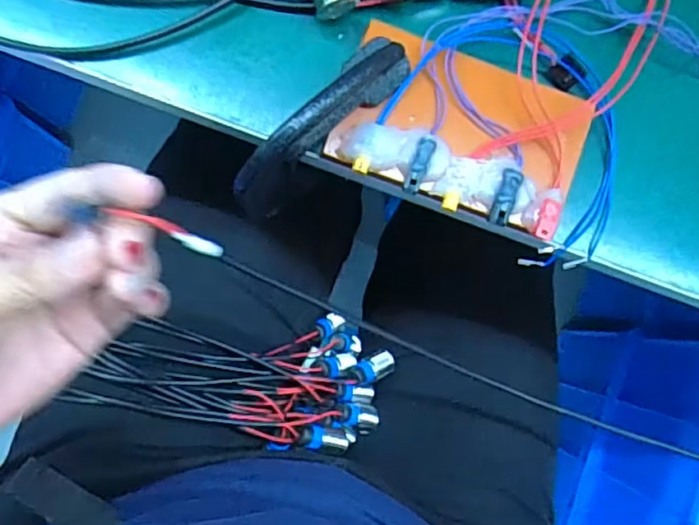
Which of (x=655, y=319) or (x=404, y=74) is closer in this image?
(x=404, y=74)

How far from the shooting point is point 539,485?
457mm

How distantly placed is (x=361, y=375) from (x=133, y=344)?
0.528 ft

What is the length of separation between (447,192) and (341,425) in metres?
0.224

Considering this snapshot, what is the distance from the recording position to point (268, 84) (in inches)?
11.70

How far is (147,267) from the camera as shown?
0.232 meters

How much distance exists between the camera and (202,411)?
0.395 meters

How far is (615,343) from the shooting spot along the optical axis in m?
0.865

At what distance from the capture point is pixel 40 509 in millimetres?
351

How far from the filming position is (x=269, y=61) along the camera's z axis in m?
0.299

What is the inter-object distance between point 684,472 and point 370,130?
1.927ft

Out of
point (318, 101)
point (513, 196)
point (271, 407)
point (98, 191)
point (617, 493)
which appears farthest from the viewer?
point (617, 493)

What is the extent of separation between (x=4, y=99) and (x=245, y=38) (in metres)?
0.624

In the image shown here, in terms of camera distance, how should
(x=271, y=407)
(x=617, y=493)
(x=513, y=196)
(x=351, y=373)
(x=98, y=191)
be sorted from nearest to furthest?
1. (x=98, y=191)
2. (x=513, y=196)
3. (x=271, y=407)
4. (x=351, y=373)
5. (x=617, y=493)

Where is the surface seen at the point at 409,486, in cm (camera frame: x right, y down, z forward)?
(4.2, 15.8, 43.3)

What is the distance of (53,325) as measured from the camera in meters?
0.267

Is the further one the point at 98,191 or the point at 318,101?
the point at 318,101

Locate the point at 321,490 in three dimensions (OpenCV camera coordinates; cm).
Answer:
(-1.7, 14.0, 37.9)

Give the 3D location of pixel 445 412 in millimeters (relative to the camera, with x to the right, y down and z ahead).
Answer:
(69, 108, 443)

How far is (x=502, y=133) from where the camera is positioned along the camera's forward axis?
291 millimetres

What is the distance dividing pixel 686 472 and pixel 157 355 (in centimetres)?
57.5

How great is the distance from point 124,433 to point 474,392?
0.238m

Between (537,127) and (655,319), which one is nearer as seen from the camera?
(537,127)
